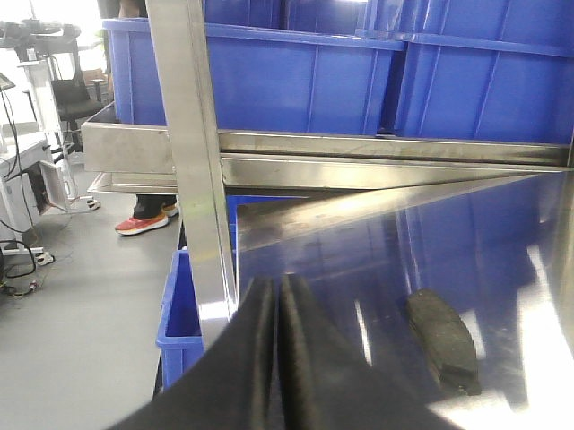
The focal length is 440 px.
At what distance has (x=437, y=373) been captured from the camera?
32.3 cm

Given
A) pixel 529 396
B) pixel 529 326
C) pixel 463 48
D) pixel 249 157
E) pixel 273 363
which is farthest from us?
pixel 463 48

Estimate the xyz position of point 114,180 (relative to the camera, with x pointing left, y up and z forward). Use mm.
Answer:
(239, 27, 670)

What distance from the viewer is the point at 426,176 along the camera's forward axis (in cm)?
66.9

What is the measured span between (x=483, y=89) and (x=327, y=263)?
0.46m

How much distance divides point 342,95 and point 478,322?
0.46 metres

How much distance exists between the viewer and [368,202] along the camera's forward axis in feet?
2.04

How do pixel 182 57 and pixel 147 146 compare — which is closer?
pixel 182 57

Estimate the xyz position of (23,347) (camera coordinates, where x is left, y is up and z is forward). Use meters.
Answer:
(0.845, -0.508, 1.521)

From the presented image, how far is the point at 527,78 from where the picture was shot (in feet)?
2.36

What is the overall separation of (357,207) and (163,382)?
0.63m

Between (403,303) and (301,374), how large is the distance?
351 mm

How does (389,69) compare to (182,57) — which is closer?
(182,57)

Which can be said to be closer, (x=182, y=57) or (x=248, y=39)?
(x=182, y=57)

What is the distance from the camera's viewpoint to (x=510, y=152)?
71.4 cm

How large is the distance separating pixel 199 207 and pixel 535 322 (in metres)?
0.42

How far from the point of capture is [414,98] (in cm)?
72.2

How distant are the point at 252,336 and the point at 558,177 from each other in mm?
722

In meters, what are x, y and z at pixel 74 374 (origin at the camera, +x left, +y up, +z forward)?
(0.610, -0.548, 1.382)

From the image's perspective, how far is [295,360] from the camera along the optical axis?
83mm

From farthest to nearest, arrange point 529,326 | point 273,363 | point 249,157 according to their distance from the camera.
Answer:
point 249,157, point 529,326, point 273,363

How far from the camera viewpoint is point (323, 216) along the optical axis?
1.923ft

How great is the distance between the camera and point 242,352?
0.264 feet
